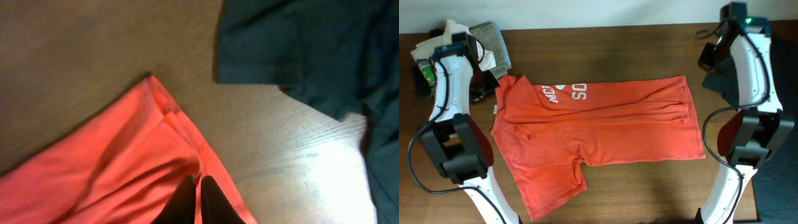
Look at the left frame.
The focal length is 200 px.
**Question:** The dark green cloth at pixel x=312, y=50 and the T-shirt at pixel x=94, y=168: how much farther off is the second one? Answer in centimeters. No need to be exact.
**Answer:** around 5 centimetres

**Question:** Let me know the depth of point x=69, y=132. Answer in centimeters. No need to be exact.
**Answer:** around 25 centimetres

**Question:** Has point x=170, y=17 got more than 30 centimetres of space between it and the camera?
**Answer:** no

**Question:** How far is point x=305, y=141 from me, looking through this camera? Answer in centimeters. No need to be exact.
**Answer:** around 24 centimetres

**Question:** From the camera's point of view, is point x=292, y=146 more than 19 centimetres away?
**Answer:** yes

**Question:** How far is the T-shirt at pixel x=94, y=168 from the dark green cloth at pixel x=312, y=50? Answer in centimeters. No need to be exact.
**Answer:** around 30 centimetres

**Question:** what is distance of point x=55, y=16 to the camera
Answer in centimeters. No need to be exact.
**Answer:** around 22 centimetres

